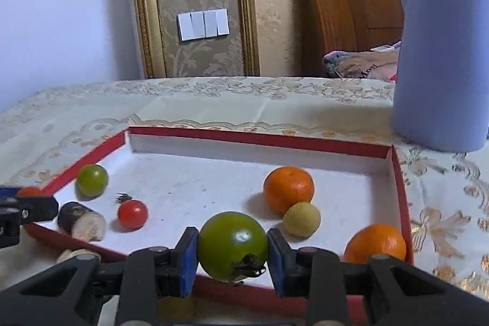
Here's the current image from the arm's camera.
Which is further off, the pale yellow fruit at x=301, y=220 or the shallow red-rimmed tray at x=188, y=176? The shallow red-rimmed tray.
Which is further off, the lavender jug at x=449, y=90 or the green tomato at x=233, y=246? The lavender jug.
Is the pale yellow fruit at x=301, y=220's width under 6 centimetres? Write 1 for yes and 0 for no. 1
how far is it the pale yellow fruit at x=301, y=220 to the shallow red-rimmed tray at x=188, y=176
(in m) 0.150 metres.
